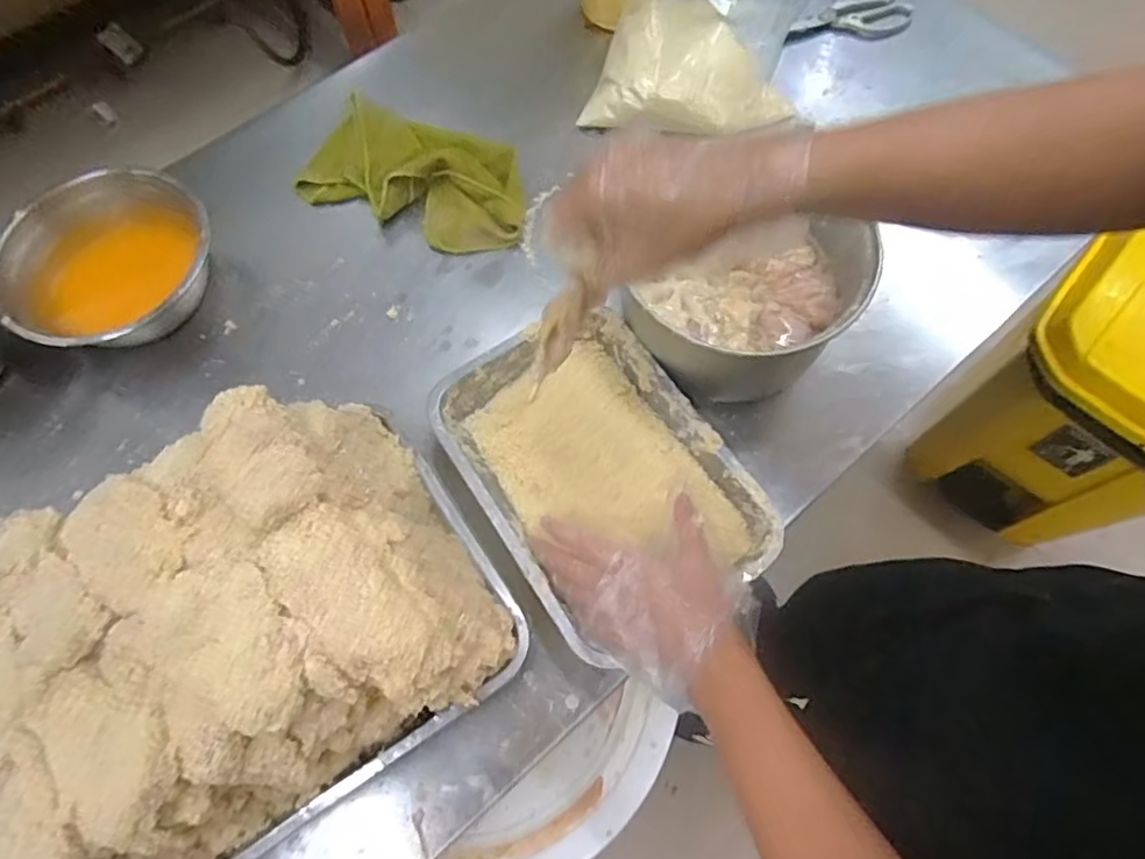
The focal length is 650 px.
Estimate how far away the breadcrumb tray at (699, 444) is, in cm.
60.3
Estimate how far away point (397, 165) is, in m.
0.735
